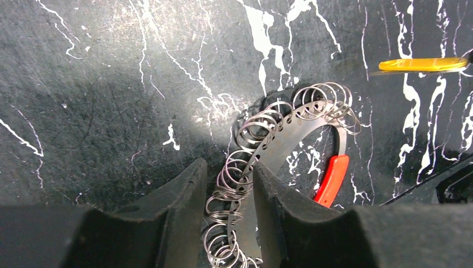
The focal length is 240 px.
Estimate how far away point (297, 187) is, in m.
0.188
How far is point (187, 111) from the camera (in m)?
0.139
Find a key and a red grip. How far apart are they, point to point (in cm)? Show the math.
Key: at (421, 63), depth ≈ 15.1 cm
Red grip: at (331, 177), depth ≈ 19.3 cm
Gap in the image plane ≈ 8.9 cm
Depth gap = 19.3 - 15.1 = 4.2 cm
Total distance = √(gap in the image plane² + depth gap²) = √(8.9² + 4.2²) = 9.8 cm
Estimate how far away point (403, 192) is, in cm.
25.2
